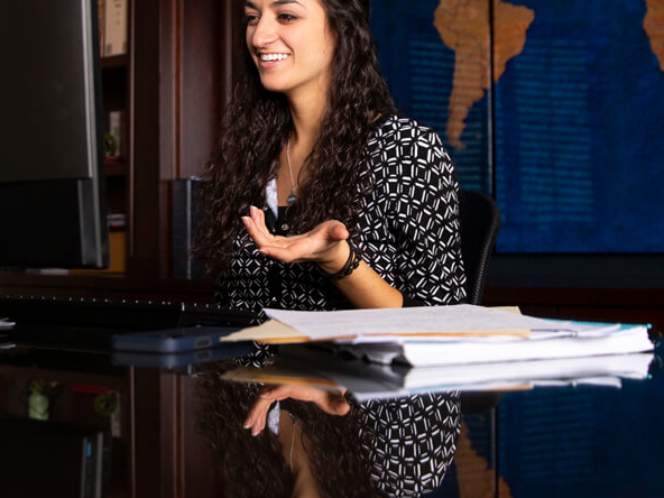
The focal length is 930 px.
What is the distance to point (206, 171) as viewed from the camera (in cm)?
216

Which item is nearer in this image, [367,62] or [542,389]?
[542,389]

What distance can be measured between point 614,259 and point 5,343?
6.56ft

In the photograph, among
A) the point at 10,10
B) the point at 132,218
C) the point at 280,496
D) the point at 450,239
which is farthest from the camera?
the point at 132,218

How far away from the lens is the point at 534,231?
2.76 m

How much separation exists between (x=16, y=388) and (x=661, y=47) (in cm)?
228

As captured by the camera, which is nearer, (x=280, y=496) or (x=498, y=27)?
(x=280, y=496)

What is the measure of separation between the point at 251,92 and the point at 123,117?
1349 millimetres

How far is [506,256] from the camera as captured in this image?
287 centimetres

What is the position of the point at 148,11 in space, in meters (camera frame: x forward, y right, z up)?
(3.08, -0.61, 0.79)

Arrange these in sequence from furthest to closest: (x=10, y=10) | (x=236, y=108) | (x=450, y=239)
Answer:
(x=236, y=108), (x=450, y=239), (x=10, y=10)

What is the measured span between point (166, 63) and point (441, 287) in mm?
1679

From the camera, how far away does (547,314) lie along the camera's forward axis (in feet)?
7.92

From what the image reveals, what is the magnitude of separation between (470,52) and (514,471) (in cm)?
246

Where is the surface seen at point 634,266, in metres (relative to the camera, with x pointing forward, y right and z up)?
(2.67, 0.87, -0.05)

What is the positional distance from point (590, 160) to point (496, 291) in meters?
0.53

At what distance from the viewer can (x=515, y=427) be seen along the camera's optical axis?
2.03 ft

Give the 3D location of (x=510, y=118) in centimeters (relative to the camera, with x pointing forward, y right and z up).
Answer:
(277, 54, 39)

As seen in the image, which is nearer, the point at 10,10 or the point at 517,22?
the point at 10,10

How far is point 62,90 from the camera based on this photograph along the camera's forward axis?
36.9 inches

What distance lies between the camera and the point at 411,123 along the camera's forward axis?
1.87 m

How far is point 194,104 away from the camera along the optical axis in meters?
3.14

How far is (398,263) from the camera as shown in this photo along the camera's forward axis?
70.4 inches
